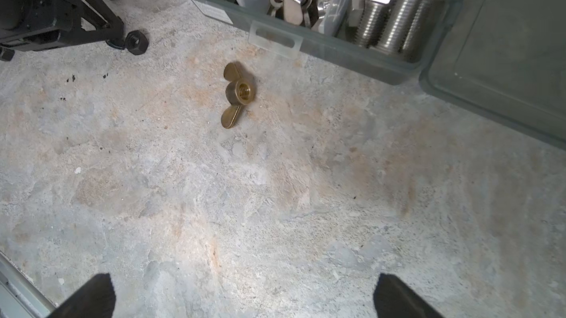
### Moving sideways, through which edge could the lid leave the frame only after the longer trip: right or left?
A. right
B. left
B

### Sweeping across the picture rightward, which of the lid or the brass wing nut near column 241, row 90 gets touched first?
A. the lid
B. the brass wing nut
B

